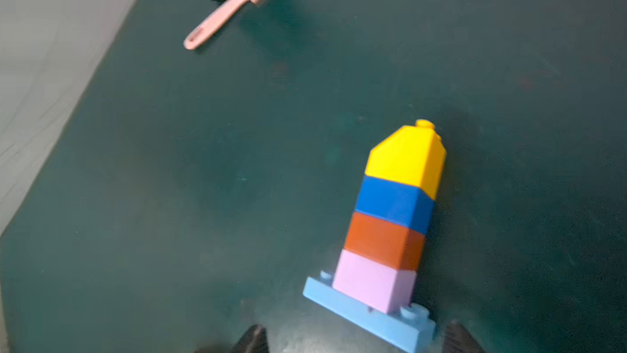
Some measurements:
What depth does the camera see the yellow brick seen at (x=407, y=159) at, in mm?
152 millimetres

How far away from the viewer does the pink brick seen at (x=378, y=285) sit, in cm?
14 centimetres

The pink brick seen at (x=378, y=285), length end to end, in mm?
39 millimetres

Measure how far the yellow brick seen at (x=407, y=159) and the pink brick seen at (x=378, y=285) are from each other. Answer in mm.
59 millimetres

